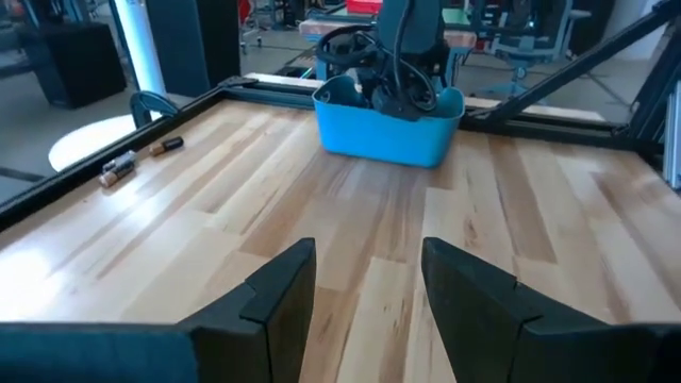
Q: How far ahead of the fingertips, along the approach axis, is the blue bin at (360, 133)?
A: ~36.6 centimeters
